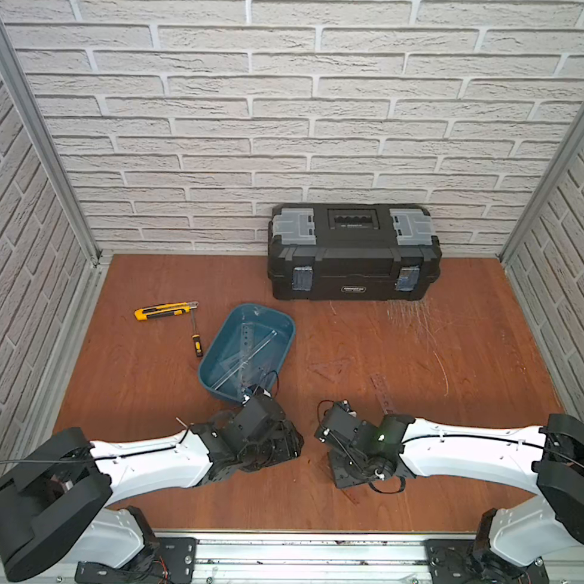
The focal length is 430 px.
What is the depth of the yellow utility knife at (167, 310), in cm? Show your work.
Endpoints: (134, 315), (200, 304)
Real size ≈ 16.5 cm
Apparent size = √((200 - 134)² + (315 - 304)²) = 67 px
Depth = focal length × real size / apparent size = 430 × 16.5 / 67 = 105.9 cm
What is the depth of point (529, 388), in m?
0.974
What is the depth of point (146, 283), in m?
1.170
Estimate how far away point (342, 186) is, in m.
1.100
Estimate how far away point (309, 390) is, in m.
0.975
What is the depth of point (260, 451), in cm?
72.9
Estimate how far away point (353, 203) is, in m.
1.134
